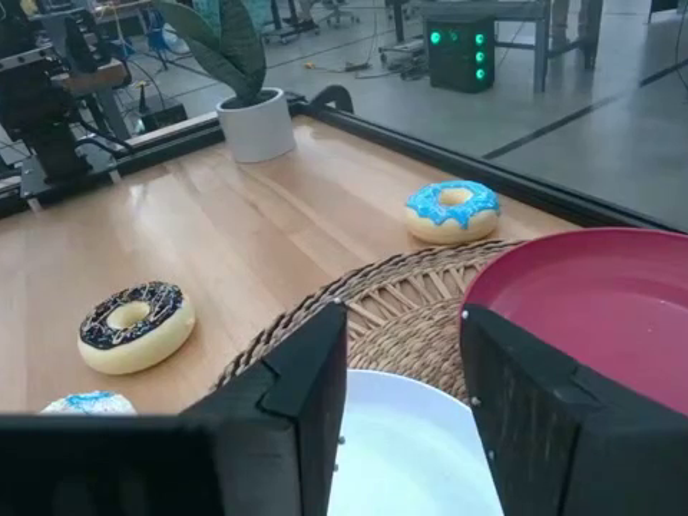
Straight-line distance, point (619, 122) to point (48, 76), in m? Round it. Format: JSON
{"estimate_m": 2.9}
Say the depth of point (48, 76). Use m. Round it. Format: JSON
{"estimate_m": 0.5}
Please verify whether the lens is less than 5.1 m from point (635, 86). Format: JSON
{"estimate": true}
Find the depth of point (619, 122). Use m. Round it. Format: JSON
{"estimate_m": 2.6}
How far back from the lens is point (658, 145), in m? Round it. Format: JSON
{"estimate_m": 2.3}
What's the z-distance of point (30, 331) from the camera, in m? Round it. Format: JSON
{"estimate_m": 0.4}
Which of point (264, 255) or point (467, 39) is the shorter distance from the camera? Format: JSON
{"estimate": "point (264, 255)"}
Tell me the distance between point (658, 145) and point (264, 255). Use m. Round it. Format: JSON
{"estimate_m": 2.6}
